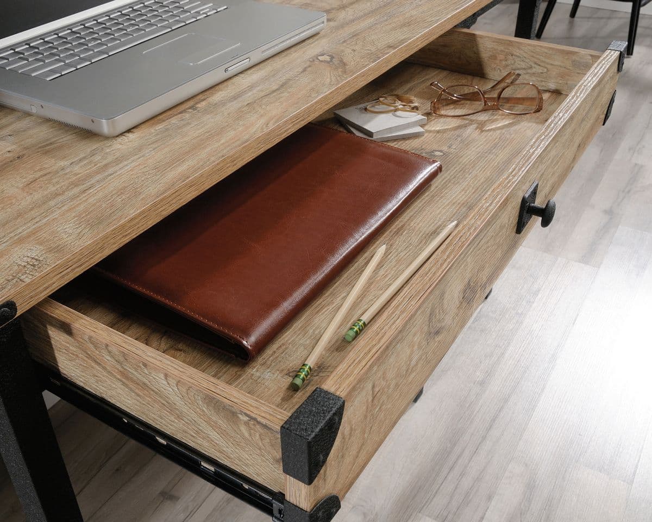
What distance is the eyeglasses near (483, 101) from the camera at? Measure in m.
around 1.317 m
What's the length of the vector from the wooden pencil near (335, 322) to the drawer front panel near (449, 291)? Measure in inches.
around 4.3 in
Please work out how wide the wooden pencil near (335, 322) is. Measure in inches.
around 0.3 in
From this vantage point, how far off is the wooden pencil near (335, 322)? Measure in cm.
around 93.3 cm
